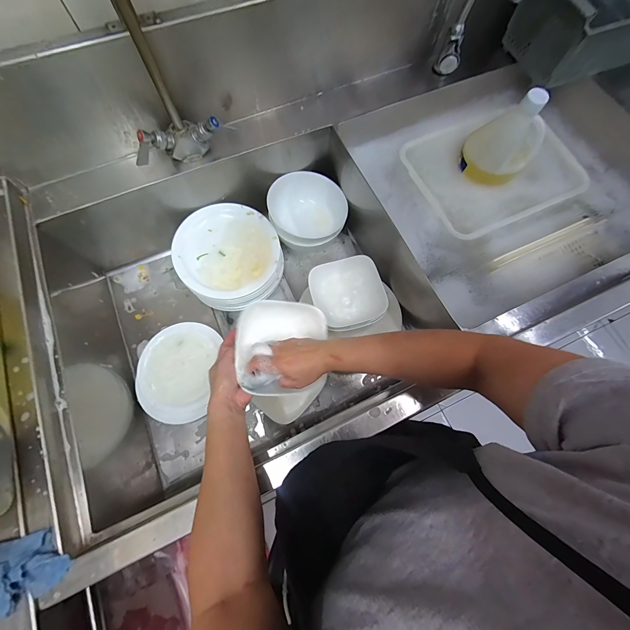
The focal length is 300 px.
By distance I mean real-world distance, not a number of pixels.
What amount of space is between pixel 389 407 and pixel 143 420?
516 mm

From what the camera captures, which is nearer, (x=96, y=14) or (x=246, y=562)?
(x=246, y=562)

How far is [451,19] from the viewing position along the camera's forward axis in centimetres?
60.0

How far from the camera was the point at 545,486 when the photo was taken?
0.584 ft

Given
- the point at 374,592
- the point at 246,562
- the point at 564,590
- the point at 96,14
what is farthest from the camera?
the point at 96,14

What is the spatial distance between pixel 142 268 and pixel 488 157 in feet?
2.78

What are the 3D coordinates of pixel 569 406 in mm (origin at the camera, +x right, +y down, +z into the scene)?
(176, 63, 204)

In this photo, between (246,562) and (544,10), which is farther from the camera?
(544,10)

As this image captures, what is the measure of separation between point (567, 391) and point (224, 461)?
337mm

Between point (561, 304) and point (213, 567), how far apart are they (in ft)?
1.96

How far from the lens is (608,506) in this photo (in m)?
0.15

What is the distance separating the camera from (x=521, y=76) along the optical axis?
695 millimetres

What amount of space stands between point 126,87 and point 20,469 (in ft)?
1.98

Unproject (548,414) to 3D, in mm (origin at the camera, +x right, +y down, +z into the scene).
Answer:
(172, 73, 217)

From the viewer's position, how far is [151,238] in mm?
759

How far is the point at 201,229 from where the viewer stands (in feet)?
2.20

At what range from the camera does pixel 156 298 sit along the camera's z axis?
0.72 metres

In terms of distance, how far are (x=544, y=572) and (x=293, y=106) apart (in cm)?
77.1

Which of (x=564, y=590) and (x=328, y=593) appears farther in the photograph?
(x=328, y=593)

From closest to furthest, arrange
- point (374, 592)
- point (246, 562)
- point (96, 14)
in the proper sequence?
point (374, 592), point (246, 562), point (96, 14)

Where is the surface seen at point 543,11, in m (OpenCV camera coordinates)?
(0.446, -0.594, 0.578)

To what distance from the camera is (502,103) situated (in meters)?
0.73

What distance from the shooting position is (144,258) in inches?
29.66
